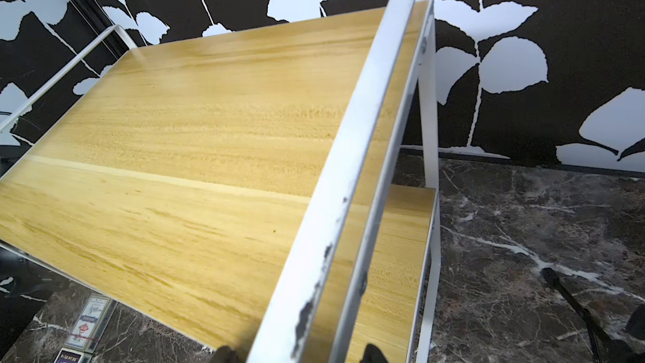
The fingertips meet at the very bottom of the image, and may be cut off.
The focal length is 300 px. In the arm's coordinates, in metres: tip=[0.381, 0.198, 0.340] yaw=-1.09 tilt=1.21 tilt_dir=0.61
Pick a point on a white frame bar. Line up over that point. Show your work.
White frame bar: at (289, 315)
Going straight down, the gripper lands at: (295, 355)
Offset right in the image ~ 0.009 m
Offset up in the image ~ 0.000 m
Image right, in the arm's axes = (cos(yaw), sin(yaw)) = (cos(-1.09), sin(-1.09)) = (0.462, -0.887)
Image up, in the arm's axes = (-sin(yaw), cos(yaw)) = (0.887, 0.462)
Move = offset right * image right + offset up * image up = 0.009 * (0.462, -0.887) + 0.000 * (0.887, 0.462) = (0.004, -0.008) m
Goal = tip + move = (0.381, 0.198) + (0.004, -0.008) = (0.385, 0.190) m
Length of the move = sqrt(0.004**2 + (-0.008)**2) = 0.009 m
Lined up to begin with (within 0.02 m)? 0.009 < 0.02, so yes
